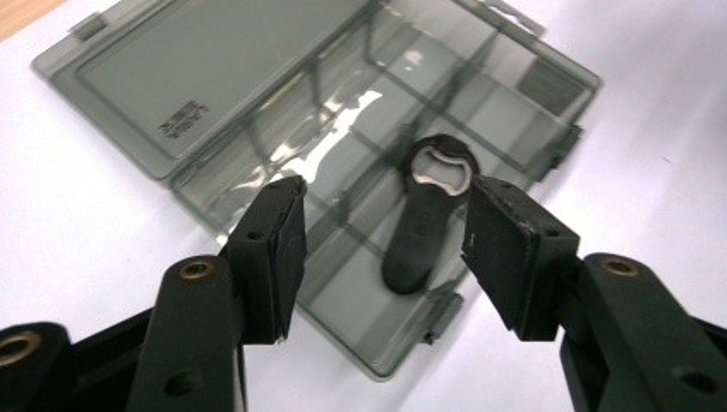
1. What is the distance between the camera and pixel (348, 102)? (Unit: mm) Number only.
237
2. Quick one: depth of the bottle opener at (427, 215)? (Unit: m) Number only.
0.202
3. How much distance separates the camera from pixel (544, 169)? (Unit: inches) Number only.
7.8
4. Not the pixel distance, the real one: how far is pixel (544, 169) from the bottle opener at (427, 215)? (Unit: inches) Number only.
2.6
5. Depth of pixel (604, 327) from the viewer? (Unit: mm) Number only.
61
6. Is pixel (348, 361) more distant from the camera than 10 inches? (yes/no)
No.
